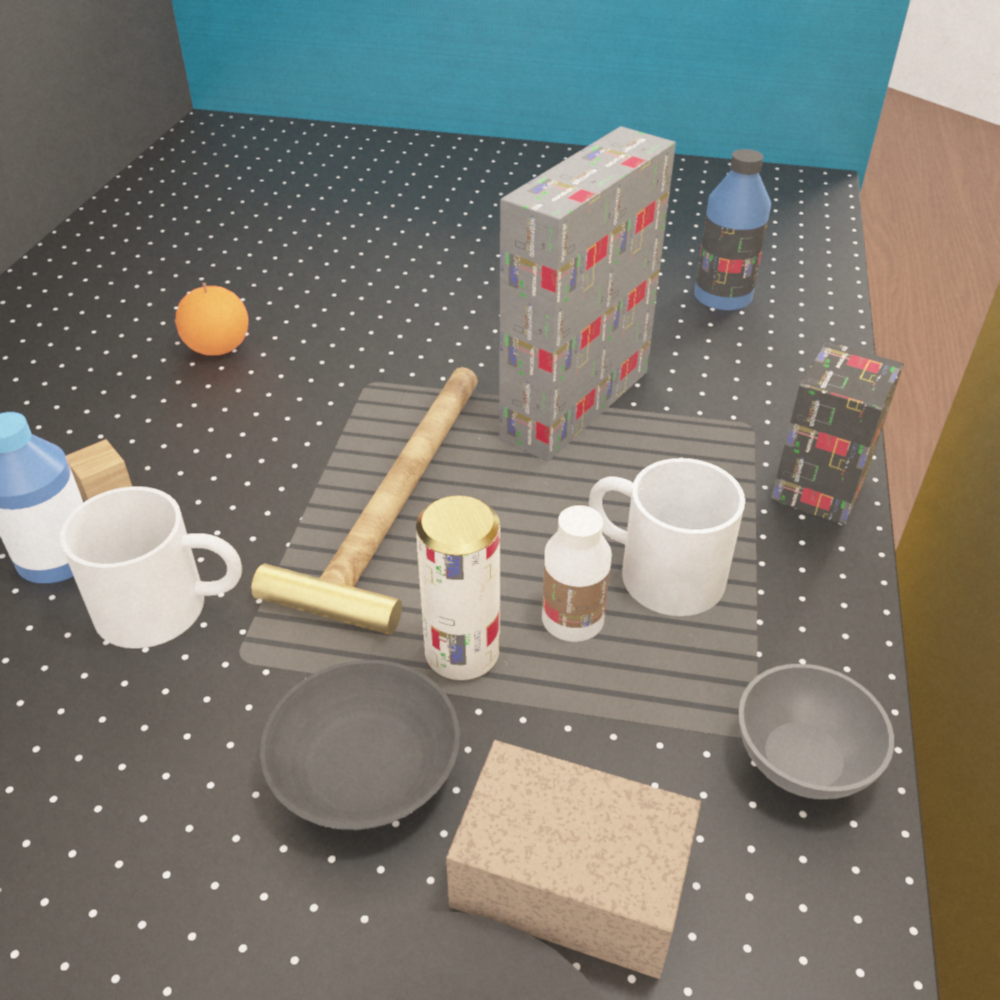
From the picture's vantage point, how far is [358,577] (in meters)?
0.765

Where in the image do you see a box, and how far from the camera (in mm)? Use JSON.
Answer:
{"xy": [835, 430], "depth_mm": 775}

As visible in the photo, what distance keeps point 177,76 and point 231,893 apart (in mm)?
1210

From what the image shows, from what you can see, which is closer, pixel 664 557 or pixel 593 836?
pixel 593 836

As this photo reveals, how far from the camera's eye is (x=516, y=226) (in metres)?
0.754

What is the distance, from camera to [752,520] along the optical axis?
828 millimetres

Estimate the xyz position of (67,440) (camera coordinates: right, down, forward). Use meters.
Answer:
(-0.390, -0.054, 0.902)

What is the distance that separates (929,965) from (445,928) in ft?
0.893

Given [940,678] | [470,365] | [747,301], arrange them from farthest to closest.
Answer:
[940,678] > [747,301] > [470,365]

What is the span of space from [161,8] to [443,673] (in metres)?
1.102

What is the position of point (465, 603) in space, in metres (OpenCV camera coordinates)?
(-0.022, 0.067, 0.647)

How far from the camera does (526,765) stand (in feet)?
1.928

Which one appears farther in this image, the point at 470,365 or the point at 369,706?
the point at 470,365

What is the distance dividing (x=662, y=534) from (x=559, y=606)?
0.089 m

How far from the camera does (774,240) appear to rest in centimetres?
118.3

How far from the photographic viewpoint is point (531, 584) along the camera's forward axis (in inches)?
30.49

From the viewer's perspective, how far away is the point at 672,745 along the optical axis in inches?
26.29

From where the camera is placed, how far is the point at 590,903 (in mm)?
526
